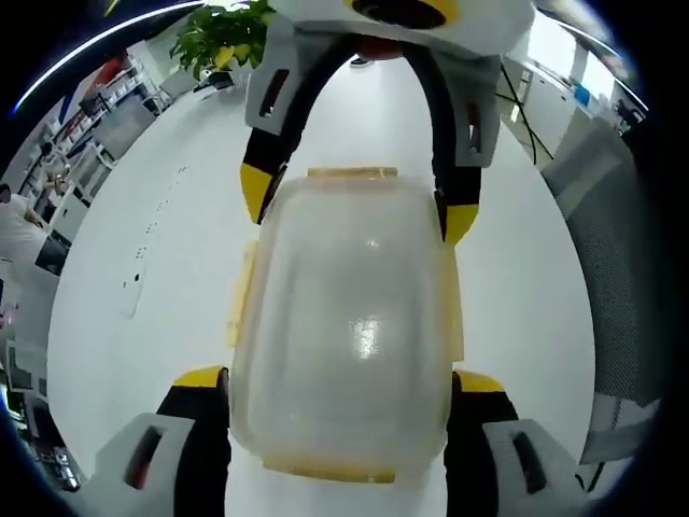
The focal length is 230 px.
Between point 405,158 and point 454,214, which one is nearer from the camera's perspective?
point 454,214

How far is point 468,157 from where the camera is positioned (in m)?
0.086

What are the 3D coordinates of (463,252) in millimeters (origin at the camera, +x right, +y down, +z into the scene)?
(112, -13, 187)

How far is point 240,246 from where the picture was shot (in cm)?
21.3

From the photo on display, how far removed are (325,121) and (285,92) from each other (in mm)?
272

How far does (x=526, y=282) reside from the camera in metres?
0.168

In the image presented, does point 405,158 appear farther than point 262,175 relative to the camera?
Yes

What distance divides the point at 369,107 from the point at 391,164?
0.169m

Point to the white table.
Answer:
(139, 323)

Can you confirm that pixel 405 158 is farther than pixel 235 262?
Yes

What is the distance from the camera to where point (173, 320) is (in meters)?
0.185

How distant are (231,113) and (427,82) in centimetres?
49.4

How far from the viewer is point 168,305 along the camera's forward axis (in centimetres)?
19.3

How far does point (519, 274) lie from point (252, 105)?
247 millimetres

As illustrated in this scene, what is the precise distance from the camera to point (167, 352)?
17.0cm

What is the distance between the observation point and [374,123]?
0.952 ft

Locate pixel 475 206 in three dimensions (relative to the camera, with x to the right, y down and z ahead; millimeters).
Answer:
(71, -32, 103)

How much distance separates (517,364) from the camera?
138 mm
